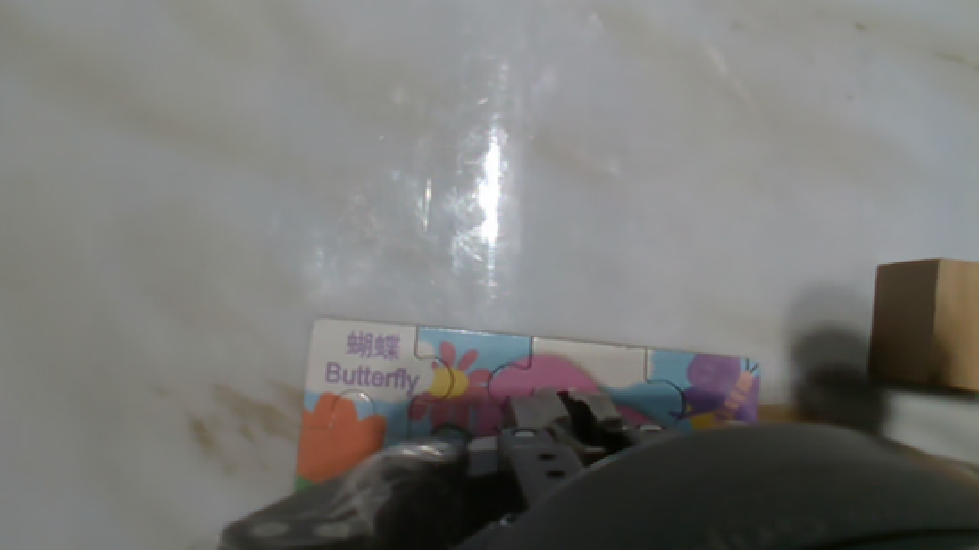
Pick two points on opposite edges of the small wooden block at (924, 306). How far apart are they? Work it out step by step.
Physical size ≈ 2.9 cm
Edge pixels: (924, 261), (924, 383)
Size in pixels = 383 − 261 = 122 px
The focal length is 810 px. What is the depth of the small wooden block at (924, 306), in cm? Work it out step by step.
Distance from the camera = focal length × physical size / size in pixels = 810 × 2.9 / 122 = 19.3 cm
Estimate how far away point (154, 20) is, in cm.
23.2
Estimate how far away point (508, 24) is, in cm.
22.9
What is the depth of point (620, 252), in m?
0.222
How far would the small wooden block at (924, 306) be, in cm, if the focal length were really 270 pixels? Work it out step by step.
Distance from the camera = focal length × physical size / size in pixels = 270 × 2.9 / 122 = 6.4 cm
